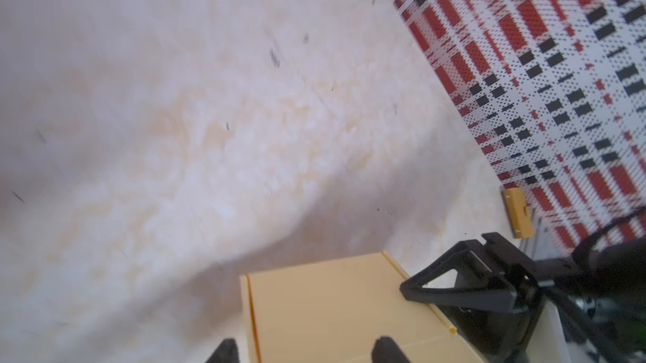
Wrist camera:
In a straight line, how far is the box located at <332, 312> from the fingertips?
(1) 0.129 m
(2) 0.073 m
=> (1) 0.129 m
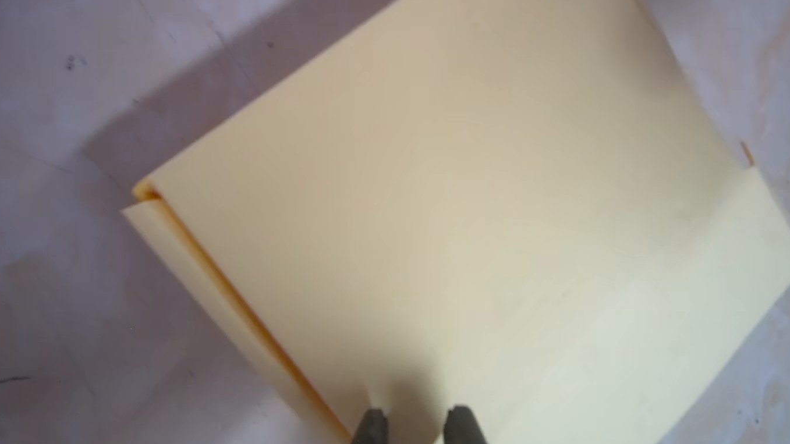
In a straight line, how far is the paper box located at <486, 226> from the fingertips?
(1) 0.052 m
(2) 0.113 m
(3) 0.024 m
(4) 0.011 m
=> (1) 0.052 m
